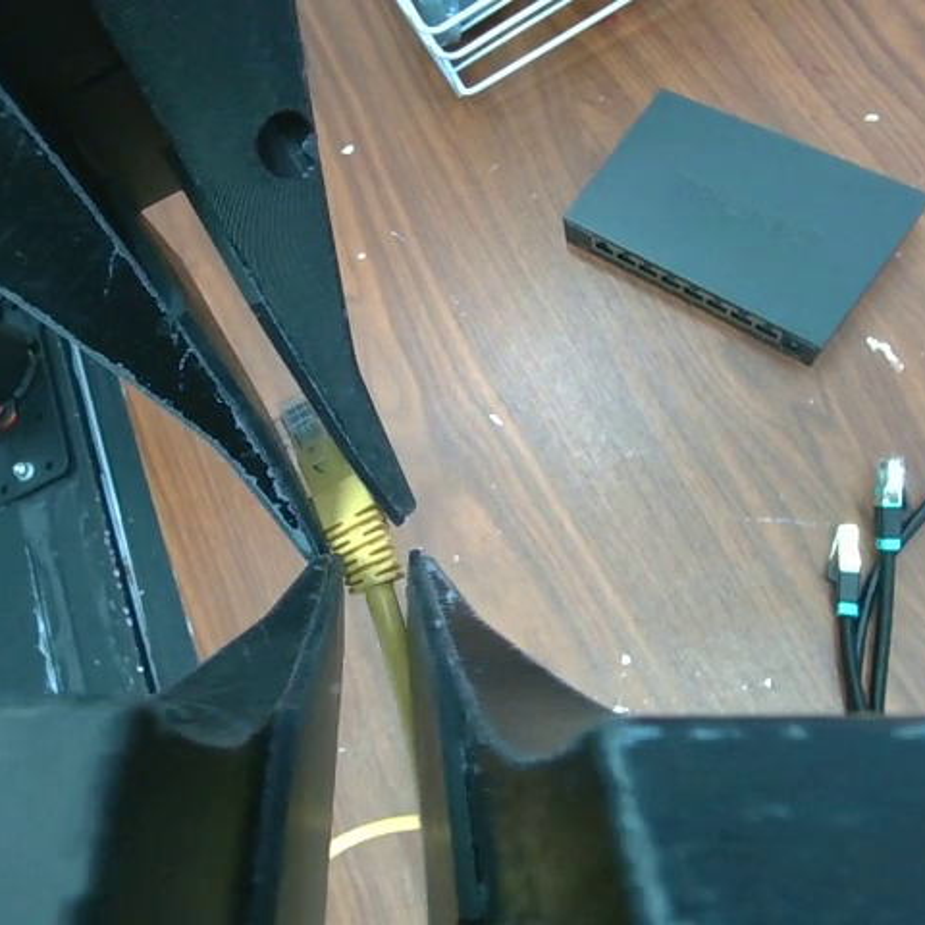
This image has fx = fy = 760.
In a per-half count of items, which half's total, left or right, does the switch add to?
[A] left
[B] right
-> B
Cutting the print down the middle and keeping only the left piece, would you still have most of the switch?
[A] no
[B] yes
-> A
